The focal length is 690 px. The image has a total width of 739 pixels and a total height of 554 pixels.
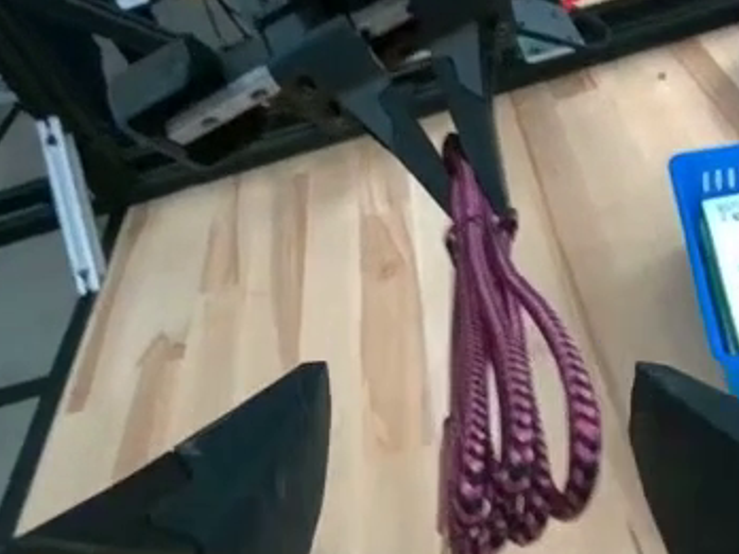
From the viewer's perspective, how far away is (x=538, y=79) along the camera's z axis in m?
0.600

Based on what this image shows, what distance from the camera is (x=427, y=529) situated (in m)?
0.353

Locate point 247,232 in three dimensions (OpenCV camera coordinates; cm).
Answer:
(-10.1, -3.7, 59.0)

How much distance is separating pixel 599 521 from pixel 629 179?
25.3 centimetres

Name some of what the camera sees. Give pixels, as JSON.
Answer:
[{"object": "cable", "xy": [506, 402]}]

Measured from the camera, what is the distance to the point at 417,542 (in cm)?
35.0

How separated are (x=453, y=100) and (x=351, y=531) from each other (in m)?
0.249

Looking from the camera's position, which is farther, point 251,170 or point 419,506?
point 251,170

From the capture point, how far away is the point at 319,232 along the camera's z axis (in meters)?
0.557

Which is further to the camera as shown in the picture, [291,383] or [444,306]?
[444,306]

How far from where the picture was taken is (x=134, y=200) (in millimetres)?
684

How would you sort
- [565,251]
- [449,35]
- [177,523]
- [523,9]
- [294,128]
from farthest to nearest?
[294,128] → [523,9] → [565,251] → [449,35] → [177,523]

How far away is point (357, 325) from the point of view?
47.2 centimetres

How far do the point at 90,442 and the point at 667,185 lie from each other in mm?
429

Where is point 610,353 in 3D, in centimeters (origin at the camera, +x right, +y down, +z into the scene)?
(13.8, 4.4, 38.5)

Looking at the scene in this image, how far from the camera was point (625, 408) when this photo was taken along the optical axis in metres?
0.359

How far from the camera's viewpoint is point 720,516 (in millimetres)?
78

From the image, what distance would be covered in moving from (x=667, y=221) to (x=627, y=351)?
4.25 inches
